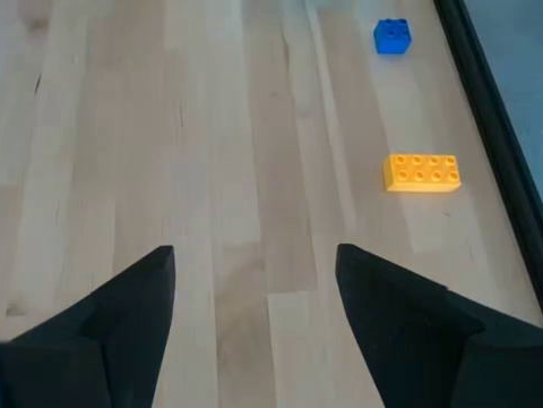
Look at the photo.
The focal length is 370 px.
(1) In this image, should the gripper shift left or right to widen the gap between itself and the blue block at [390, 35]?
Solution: left
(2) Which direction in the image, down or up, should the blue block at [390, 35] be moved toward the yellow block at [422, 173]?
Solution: down
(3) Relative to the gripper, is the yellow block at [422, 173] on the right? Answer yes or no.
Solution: yes
